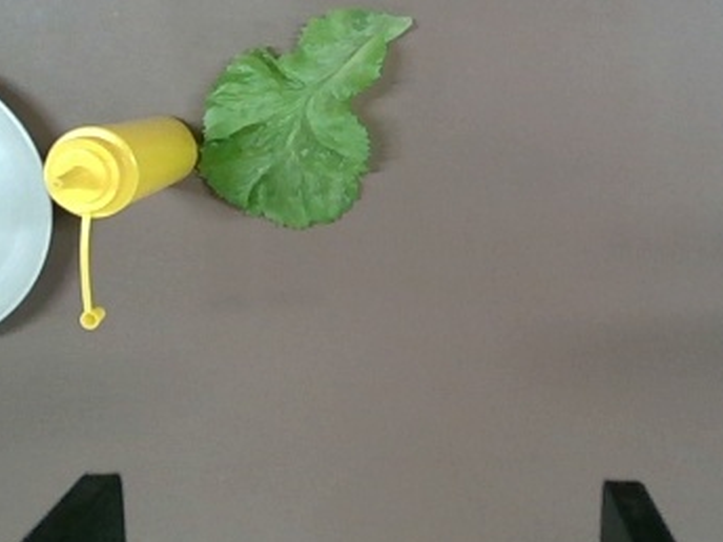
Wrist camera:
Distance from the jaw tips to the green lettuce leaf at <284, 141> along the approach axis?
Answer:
~38.5 cm
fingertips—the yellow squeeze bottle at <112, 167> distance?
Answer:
~29.6 cm
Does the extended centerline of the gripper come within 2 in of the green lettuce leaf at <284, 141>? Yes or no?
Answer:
no
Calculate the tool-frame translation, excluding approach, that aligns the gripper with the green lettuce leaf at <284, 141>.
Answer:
left: 7.7 cm, up: 5.6 cm
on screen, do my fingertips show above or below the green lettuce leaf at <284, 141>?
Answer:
below
